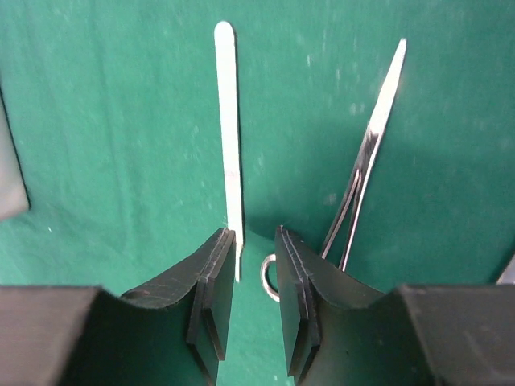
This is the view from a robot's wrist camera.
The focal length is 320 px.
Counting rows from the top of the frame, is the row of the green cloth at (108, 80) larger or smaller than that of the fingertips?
The row number is smaller for the green cloth at (108, 80).
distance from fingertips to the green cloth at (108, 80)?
Estimated at 11.3cm.
